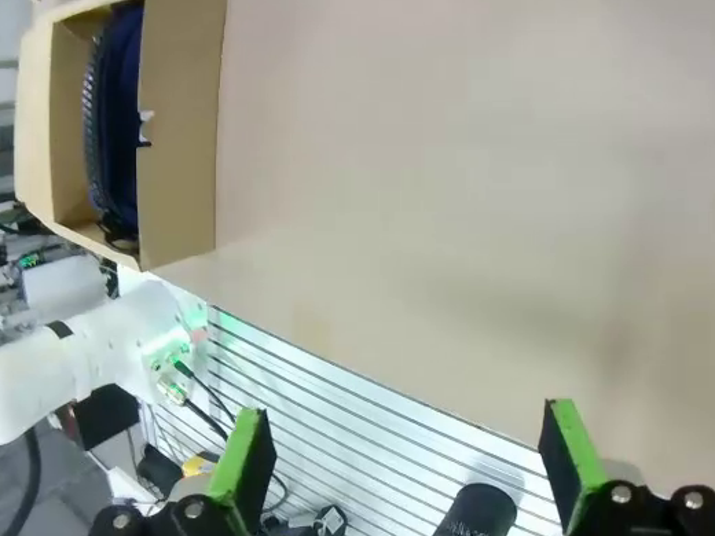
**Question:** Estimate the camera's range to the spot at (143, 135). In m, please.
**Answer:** 0.358m

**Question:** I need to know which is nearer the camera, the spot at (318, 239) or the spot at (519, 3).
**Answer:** the spot at (519, 3)

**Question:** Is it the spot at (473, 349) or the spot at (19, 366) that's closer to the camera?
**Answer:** the spot at (473, 349)

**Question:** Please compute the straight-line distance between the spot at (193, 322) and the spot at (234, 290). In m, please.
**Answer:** 0.290m

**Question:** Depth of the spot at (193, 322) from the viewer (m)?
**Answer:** 0.711m

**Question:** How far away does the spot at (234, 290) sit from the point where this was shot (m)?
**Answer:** 0.459m

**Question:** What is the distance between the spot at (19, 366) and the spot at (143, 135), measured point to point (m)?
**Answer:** 0.374m

